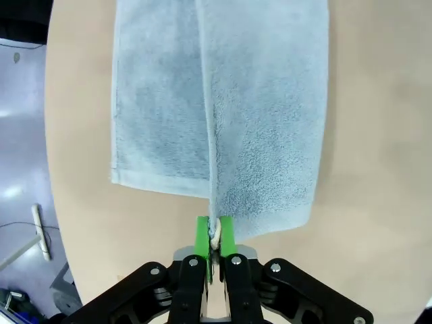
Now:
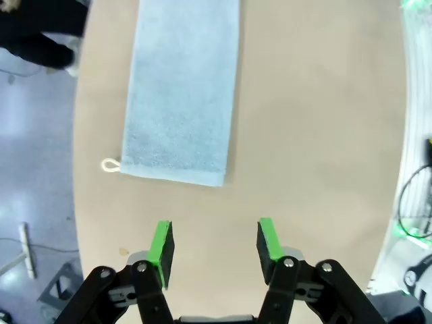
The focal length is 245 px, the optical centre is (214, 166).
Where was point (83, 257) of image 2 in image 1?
[76, 280]
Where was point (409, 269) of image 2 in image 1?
out of view
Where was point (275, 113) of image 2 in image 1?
[351, 98]
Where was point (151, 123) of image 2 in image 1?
[149, 109]
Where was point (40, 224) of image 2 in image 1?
[52, 205]
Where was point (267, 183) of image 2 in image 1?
[330, 206]
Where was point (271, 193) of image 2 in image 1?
[334, 219]
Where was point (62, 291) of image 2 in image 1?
hidden
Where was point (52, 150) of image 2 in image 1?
hidden
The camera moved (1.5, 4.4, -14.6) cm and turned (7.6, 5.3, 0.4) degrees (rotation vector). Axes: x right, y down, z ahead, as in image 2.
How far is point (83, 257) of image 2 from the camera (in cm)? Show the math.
In image 1: (76, 280)
Lens distortion: too large to triangulate
Depth by eye ≈ 42.1 cm
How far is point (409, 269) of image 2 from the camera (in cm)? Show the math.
In image 1: out of view, so can't triangulate
Depth by eye ≈ 42.3 cm
